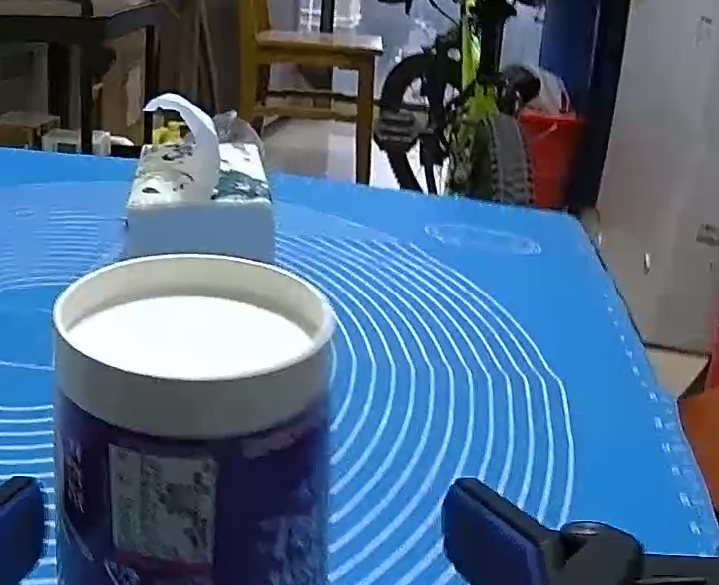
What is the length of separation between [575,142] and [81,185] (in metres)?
1.69

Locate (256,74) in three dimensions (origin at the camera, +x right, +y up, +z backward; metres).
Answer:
(-0.260, 0.576, -1.907)

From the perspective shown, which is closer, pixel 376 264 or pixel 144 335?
pixel 144 335

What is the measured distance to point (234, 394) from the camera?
4.89 inches

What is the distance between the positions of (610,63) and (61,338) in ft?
6.61

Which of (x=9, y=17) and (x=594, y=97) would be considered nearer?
(x=9, y=17)

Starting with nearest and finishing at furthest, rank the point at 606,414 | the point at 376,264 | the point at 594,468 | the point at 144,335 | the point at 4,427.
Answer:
the point at 144,335
the point at 4,427
the point at 594,468
the point at 606,414
the point at 376,264

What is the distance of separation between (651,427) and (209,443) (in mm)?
288

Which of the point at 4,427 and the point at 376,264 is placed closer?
the point at 4,427

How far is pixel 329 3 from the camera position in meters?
2.98

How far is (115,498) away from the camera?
12.9 cm

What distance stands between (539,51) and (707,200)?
1.15 metres

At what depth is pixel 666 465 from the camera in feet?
1.06

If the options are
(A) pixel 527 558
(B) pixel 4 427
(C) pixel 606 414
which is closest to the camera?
(A) pixel 527 558

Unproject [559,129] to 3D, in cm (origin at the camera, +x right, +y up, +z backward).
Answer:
(56.8, 45.3, -201.7)

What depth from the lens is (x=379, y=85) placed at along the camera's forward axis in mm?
1951

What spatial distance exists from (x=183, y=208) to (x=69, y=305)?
29.4 centimetres

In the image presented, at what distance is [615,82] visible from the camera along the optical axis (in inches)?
73.62

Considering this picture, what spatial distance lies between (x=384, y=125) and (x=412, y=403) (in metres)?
0.98

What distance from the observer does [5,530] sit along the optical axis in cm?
11.0

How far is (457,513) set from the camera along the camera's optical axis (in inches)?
5.23

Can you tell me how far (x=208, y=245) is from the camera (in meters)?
0.44

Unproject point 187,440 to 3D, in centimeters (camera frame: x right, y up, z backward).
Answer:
(-2.9, -2.5, -12.4)
